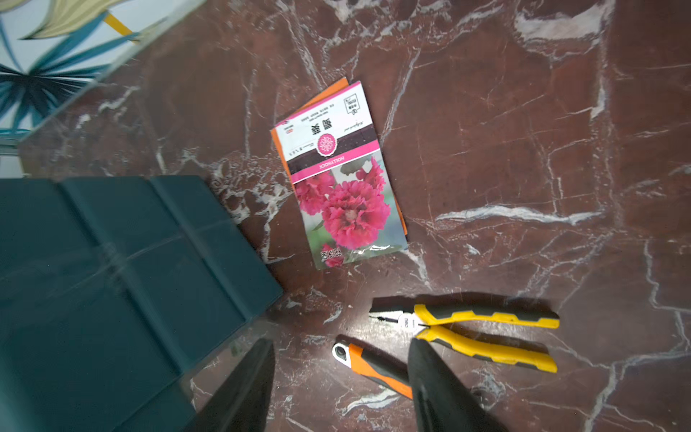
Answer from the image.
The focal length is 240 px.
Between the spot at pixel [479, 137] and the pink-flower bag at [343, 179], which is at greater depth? pink-flower bag at [343, 179]
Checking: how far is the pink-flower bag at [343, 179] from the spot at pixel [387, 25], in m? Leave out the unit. 0.153
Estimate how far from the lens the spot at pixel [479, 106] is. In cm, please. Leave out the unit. 22.9
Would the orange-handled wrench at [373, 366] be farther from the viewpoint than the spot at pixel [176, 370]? yes
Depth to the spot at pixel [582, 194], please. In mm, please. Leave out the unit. 211
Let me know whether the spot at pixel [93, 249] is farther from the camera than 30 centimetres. no
